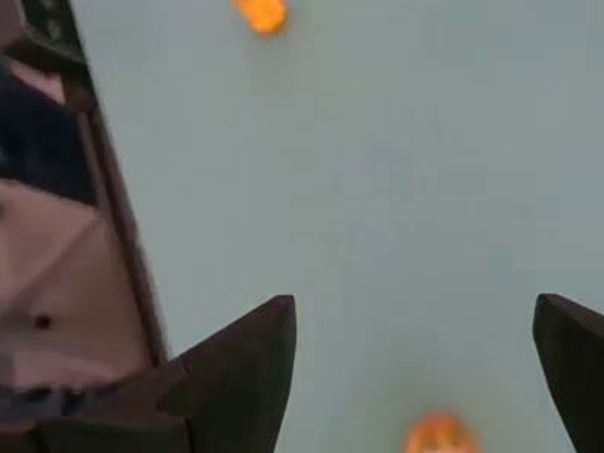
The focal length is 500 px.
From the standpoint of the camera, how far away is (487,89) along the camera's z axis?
25.2 centimetres

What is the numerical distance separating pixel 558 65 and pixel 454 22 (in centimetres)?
6.0

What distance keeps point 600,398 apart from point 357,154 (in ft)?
0.674

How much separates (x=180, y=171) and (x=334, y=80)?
0.101 m

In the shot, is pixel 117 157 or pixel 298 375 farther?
pixel 117 157

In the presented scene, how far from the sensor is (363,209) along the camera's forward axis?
0.266 m

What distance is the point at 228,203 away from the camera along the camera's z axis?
28.6 centimetres

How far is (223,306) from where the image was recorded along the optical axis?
28.3 cm

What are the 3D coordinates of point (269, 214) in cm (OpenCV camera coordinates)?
(-1.7, -0.7, 27.9)

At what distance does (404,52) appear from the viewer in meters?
0.265

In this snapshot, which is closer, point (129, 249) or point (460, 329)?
point (460, 329)

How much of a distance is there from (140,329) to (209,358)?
0.235 m

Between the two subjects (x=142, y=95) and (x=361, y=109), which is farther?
(x=142, y=95)

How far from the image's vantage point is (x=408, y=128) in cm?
26.2

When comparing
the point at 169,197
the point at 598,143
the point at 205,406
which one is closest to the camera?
the point at 205,406

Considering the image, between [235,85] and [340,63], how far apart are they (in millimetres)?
61

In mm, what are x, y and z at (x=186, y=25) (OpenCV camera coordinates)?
(-66, -117, 299)

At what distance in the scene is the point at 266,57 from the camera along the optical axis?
11.22 inches

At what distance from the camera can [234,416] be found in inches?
2.84

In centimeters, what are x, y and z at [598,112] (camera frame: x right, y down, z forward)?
(15.2, -5.9, 23.6)

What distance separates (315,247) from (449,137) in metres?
0.093

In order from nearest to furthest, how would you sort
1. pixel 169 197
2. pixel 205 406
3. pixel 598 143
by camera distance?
pixel 205 406, pixel 598 143, pixel 169 197

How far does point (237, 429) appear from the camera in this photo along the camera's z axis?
0.242 feet
